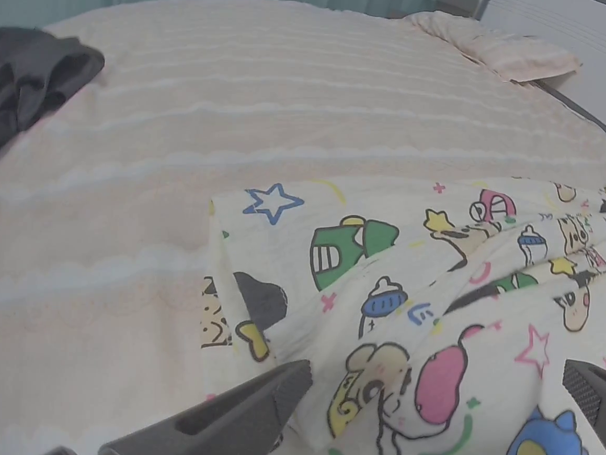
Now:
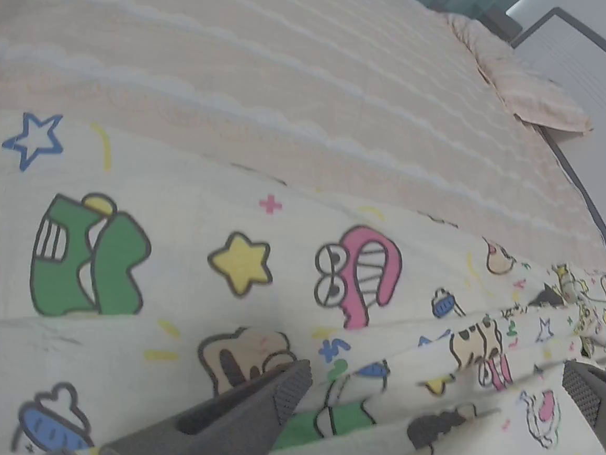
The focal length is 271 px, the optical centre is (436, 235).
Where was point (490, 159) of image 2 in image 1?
[517, 127]
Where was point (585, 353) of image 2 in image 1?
out of view
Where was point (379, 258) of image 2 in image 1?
[502, 205]
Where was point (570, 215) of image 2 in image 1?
[596, 146]
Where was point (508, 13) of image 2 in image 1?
out of view
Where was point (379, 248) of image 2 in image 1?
[500, 199]
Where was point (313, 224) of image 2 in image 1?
[462, 199]
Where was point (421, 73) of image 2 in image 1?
[432, 81]
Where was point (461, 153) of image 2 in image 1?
[497, 130]
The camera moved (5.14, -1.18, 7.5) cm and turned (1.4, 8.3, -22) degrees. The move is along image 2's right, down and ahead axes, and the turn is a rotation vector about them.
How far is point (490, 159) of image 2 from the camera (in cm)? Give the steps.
Match in image 1: (517, 127)
Lens distortion: too large to triangulate
Estimated depth: about 35.7 cm
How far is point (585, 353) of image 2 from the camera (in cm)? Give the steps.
Match in image 1: out of view, so can't triangulate
Estimated depth: about 25.2 cm
